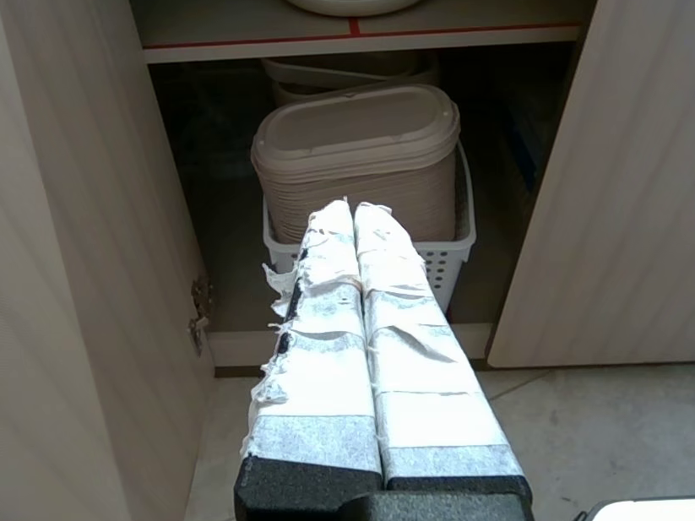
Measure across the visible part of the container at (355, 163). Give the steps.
Physical size ≈ 22.6 cm
Edge pixels: (253, 165), (455, 162)
Size in pixels = √((455 - 253)² + (165 - 162)²) = 202 px
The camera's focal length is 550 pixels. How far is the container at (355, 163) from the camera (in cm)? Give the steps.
Distance = focal length · physical size / size in pixels = 550 · 22.6 / 202 = 61.5 cm
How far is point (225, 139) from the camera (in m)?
1.093
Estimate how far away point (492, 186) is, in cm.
87.2
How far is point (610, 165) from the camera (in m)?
0.521
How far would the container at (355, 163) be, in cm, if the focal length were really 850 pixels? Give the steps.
Distance = focal length · physical size / size in pixels = 850 · 22.6 / 202 = 95.1 cm
